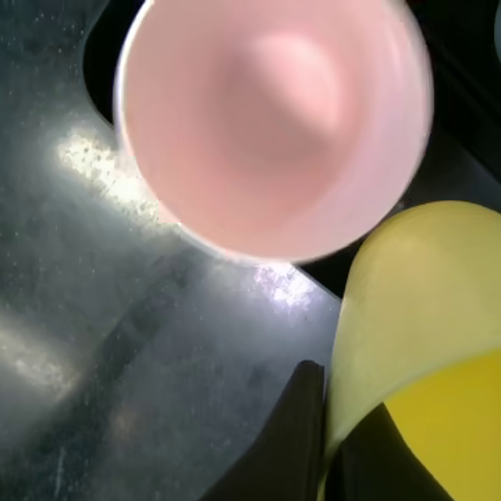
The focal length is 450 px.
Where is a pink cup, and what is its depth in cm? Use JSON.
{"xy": [284, 189], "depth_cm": 13.7}
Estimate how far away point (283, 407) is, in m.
0.081
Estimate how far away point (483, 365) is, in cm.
14.5
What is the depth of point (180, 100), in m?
0.121
